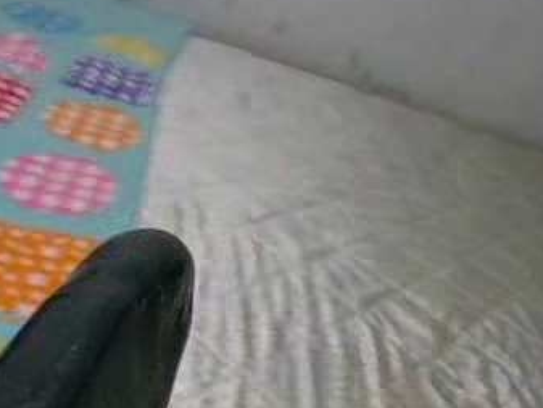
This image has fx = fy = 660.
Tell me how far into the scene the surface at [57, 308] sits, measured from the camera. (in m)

~0.078 m.

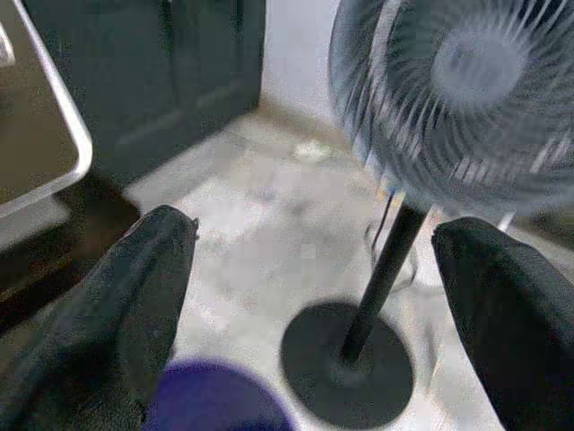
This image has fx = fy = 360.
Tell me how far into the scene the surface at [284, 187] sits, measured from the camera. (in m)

~1.162 m.

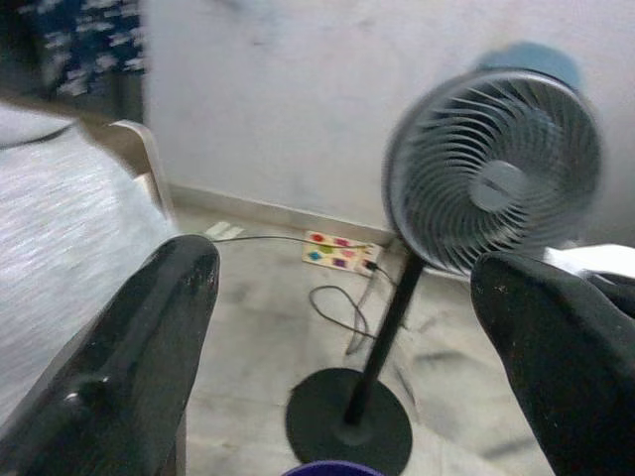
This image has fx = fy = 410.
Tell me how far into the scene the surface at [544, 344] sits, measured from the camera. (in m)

~0.074 m.

